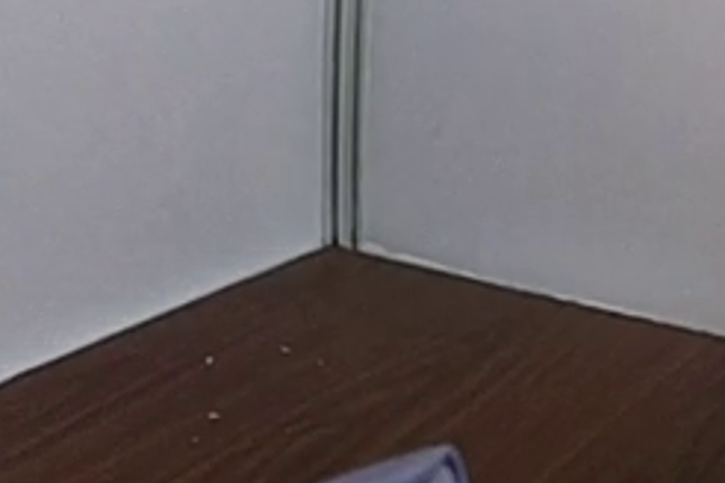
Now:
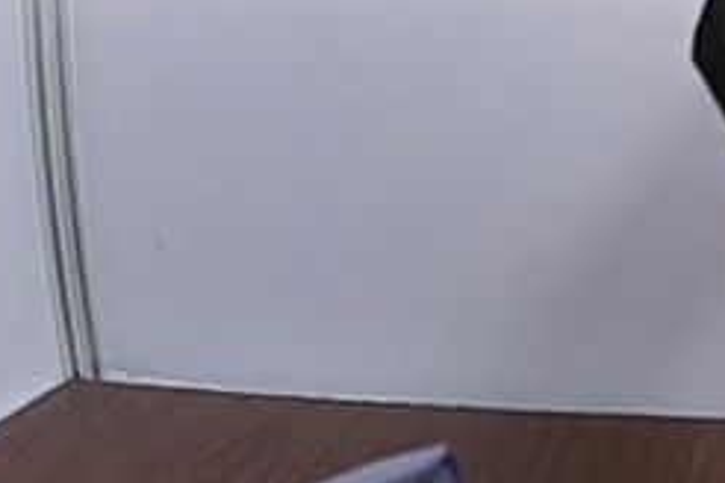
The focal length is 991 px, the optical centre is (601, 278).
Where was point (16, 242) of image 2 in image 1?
[296, 110]
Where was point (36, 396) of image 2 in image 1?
[294, 256]
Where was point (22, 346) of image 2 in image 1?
[286, 208]
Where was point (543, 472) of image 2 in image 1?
out of view
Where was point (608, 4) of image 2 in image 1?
out of view
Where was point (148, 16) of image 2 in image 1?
out of view
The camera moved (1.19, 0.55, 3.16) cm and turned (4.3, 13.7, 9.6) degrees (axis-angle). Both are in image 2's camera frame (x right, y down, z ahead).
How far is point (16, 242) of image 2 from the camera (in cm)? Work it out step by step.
In image 1: (296, 110)
Lens distortion: too large to triangulate
Depth by eye ≈ 79.6 cm
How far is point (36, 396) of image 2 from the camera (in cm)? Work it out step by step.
In image 1: (294, 256)
Lens distortion: too large to triangulate
Depth by eye ≈ 82.5 cm
